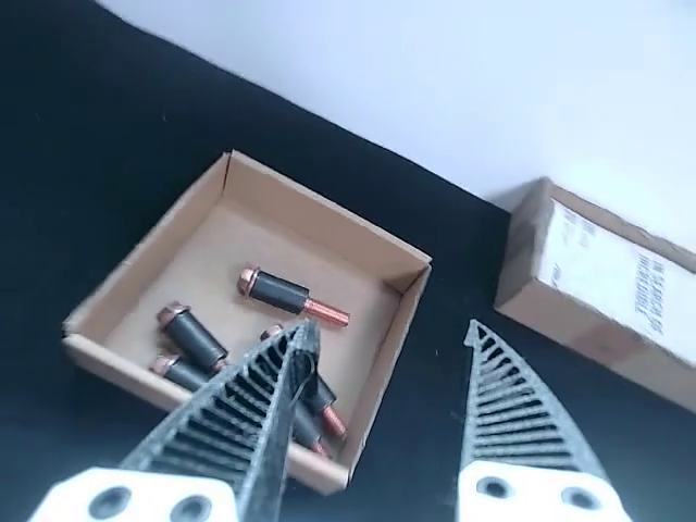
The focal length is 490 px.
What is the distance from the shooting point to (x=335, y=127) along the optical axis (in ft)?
1.404

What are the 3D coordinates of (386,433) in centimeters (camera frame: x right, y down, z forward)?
(2.7, 11.2, 30.8)

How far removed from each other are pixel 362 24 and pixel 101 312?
259 mm

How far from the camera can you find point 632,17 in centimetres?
30.1

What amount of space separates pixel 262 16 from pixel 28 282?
9.67 inches

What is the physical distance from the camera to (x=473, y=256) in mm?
405

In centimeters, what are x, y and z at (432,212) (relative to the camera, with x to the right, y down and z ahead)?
(7.5, -3.4, 41.6)

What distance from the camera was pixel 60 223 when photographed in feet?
1.036

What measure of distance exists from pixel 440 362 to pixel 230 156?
0.201 m

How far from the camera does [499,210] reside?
437 millimetres

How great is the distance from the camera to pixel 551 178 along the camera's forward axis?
402 millimetres

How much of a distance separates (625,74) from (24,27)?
17.60 inches

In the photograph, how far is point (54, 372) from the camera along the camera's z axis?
27.0 centimetres

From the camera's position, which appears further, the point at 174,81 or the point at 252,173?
the point at 174,81

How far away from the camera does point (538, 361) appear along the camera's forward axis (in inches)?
14.59

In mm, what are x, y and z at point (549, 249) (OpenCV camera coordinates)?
(151, -3, 363)

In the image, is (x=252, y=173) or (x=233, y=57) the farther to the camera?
(x=233, y=57)

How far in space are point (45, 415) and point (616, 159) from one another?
410 mm

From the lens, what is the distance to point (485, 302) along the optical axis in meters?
0.384

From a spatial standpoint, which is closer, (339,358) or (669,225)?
(339,358)

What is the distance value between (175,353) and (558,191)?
30.9 centimetres
